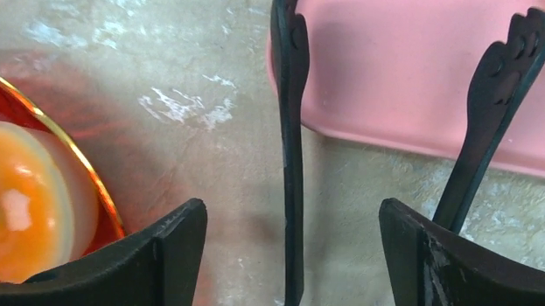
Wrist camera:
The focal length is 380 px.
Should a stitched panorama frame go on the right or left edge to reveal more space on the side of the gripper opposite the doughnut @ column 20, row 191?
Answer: right
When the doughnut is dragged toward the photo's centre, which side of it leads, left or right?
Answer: right
